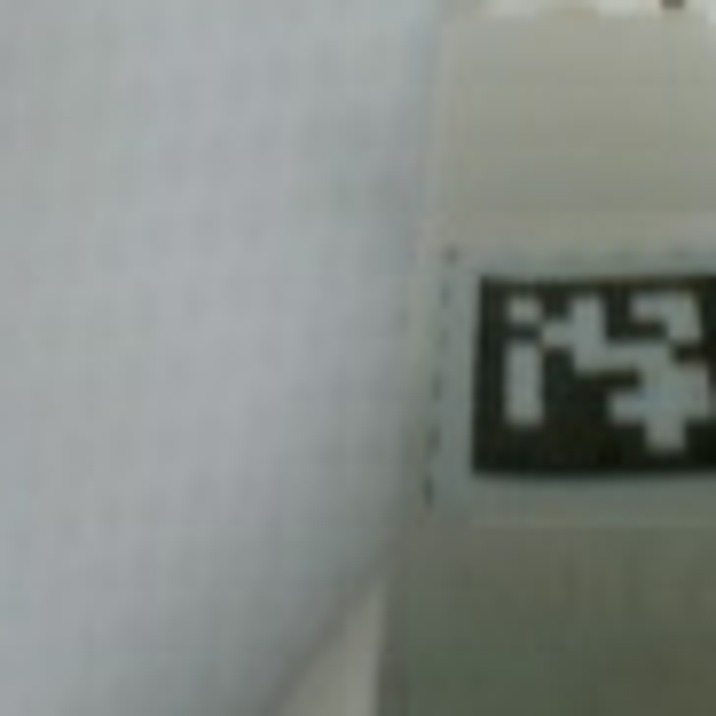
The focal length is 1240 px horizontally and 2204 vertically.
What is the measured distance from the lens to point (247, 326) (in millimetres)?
183

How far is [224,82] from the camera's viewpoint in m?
0.17

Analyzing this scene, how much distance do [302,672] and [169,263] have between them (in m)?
0.04

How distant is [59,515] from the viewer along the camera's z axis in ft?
0.62

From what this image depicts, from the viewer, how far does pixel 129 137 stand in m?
0.18

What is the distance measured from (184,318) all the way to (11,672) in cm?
4.2

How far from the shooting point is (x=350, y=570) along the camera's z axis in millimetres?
190

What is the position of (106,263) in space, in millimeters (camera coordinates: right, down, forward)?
(-35, -8, 182)

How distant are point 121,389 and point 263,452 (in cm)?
2.0

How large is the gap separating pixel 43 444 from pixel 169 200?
28mm

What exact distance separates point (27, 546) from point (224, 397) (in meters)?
0.03

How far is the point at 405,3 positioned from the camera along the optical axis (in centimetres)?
17.1

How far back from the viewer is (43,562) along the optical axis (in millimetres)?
193

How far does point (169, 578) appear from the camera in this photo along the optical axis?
7.56 inches

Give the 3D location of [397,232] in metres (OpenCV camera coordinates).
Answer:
(0.006, -0.010, 0.178)

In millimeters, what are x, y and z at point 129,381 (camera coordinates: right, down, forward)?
(-32, 2, 185)

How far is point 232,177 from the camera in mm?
178
